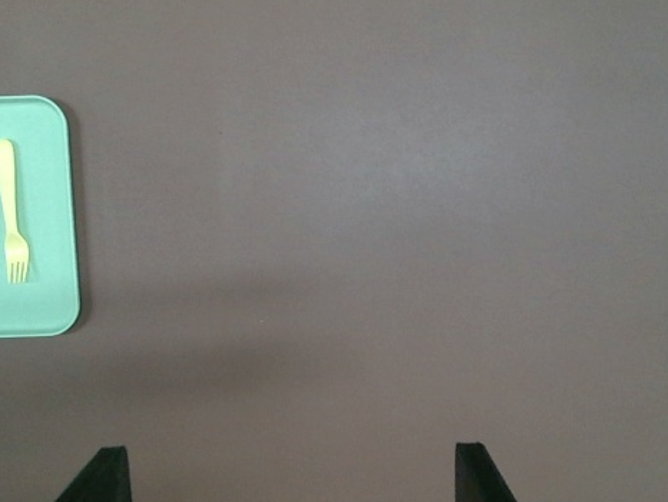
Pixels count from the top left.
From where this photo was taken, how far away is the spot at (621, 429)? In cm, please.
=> 64.9cm.
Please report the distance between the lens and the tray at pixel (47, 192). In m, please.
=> 0.608m.
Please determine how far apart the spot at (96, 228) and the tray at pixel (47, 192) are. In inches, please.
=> 2.6in.
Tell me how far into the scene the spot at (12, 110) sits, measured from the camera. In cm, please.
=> 59.9cm.
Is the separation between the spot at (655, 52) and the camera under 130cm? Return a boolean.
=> True
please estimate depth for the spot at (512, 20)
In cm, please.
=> 60.8cm.
